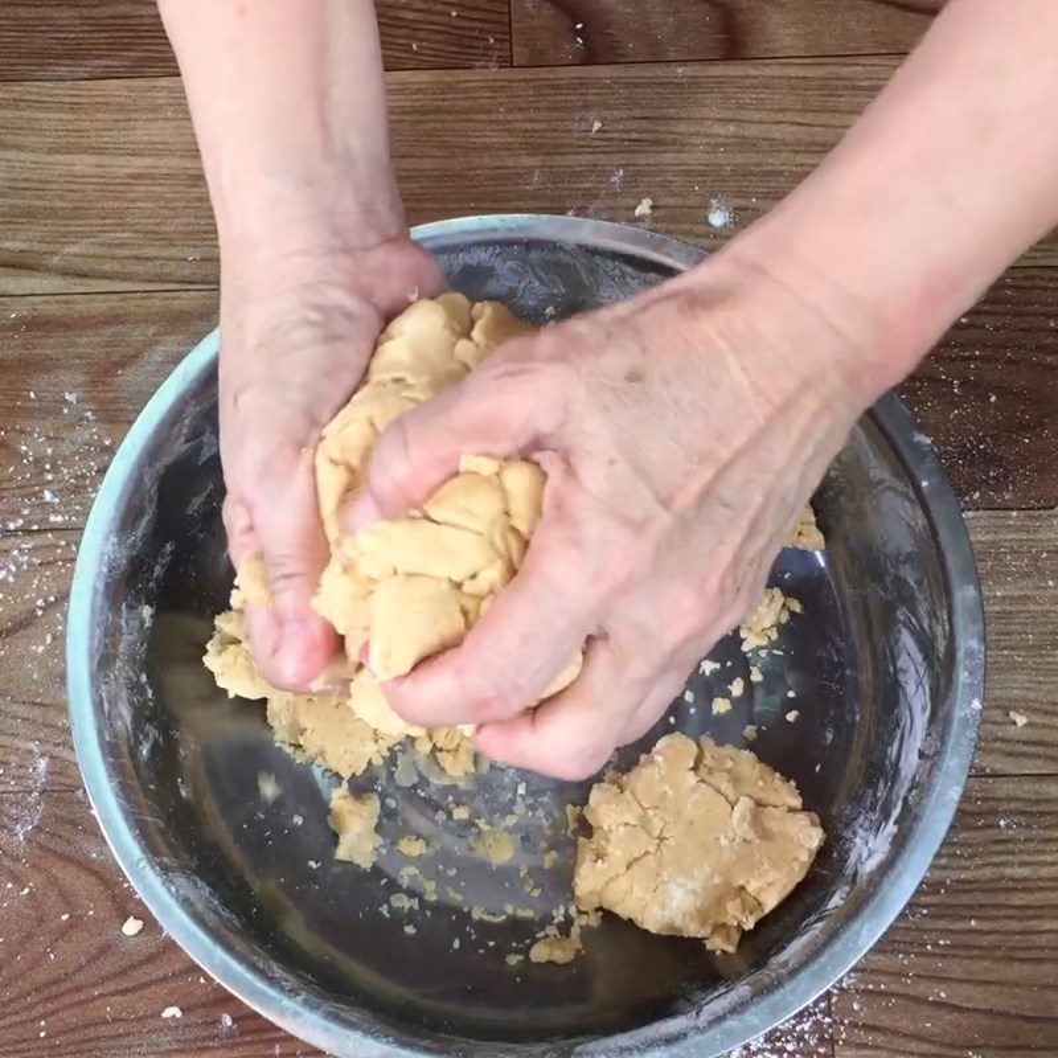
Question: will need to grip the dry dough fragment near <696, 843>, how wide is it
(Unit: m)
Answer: 0.090 m or so.

